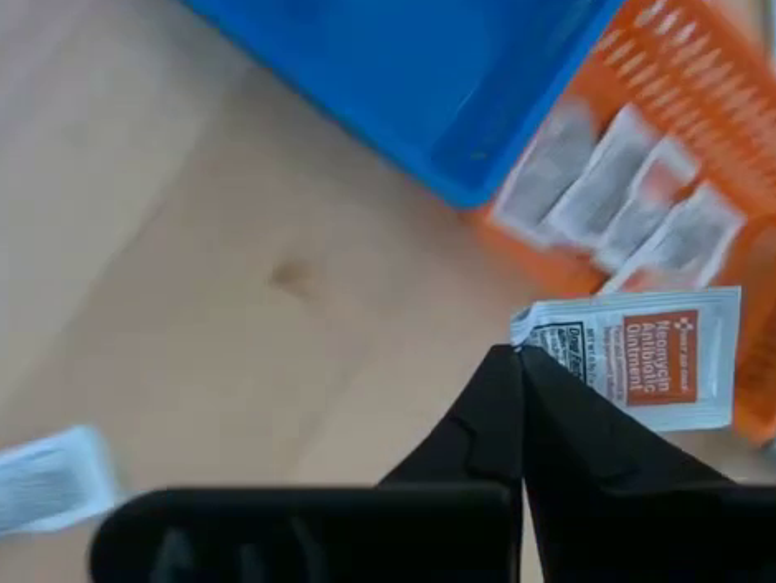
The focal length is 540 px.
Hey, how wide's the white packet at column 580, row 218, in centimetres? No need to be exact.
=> 2 cm
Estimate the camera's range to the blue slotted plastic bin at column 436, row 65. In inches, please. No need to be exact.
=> 8 in
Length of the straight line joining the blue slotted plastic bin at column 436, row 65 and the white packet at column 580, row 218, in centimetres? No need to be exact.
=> 8 cm
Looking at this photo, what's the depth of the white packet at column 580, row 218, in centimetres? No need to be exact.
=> 22 cm
